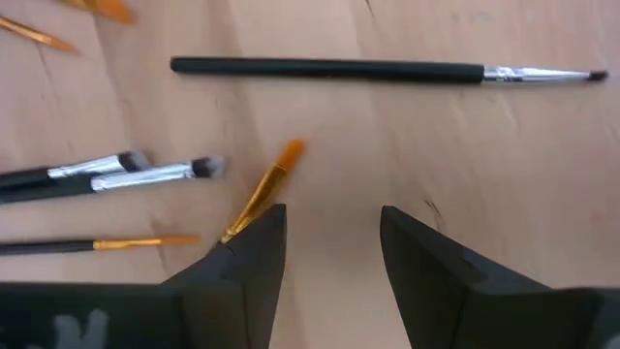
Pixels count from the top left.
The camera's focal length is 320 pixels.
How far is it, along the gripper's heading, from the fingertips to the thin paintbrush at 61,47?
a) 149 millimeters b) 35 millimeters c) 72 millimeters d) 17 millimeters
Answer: b
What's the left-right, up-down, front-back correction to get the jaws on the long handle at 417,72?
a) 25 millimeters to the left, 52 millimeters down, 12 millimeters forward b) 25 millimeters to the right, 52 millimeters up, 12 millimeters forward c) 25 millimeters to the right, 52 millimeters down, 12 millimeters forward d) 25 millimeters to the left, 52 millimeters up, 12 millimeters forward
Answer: b
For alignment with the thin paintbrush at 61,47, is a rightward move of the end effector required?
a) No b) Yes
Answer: a
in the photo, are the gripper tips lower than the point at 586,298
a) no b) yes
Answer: a
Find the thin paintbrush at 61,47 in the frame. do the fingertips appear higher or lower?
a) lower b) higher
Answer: a
